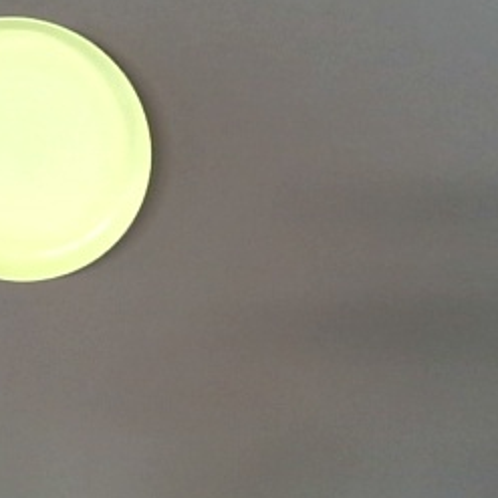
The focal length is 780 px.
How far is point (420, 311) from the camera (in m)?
0.592
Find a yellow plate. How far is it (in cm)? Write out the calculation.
Location: (15, 130)
Endpoints: (17, 19), (17, 279)
Apparent size = 279 - 19 = 260 px
Real size ≈ 18.3 cm
Distance from the camera = focal length × real size / apparent size = 780 × 18.3 / 260 = 54.9 cm
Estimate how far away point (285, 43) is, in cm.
53.3
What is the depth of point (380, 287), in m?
0.586
